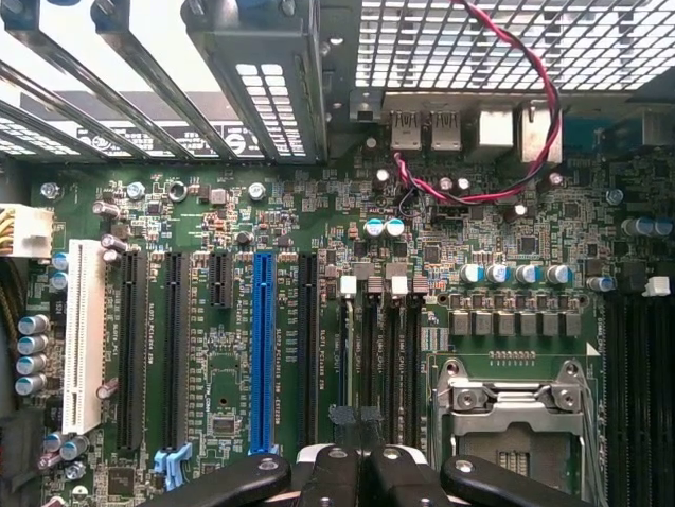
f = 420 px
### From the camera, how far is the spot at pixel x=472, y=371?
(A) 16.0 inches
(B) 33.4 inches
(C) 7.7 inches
(C) 7.7 inches

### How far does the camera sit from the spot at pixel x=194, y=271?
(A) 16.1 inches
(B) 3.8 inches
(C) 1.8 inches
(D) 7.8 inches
(D) 7.8 inches

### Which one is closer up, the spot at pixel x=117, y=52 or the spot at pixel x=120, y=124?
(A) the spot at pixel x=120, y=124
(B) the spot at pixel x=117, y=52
(B) the spot at pixel x=117, y=52

